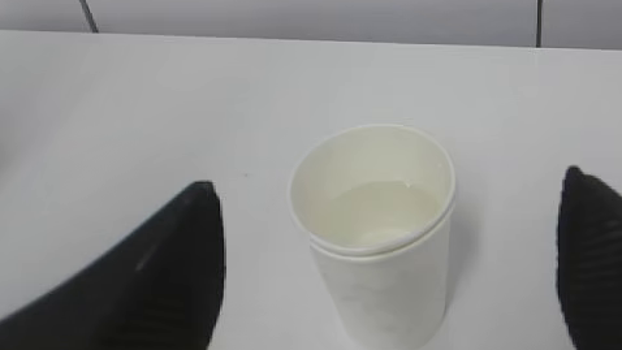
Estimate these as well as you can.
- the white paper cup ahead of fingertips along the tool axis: 0.160 meters
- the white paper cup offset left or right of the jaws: 0.006 meters left
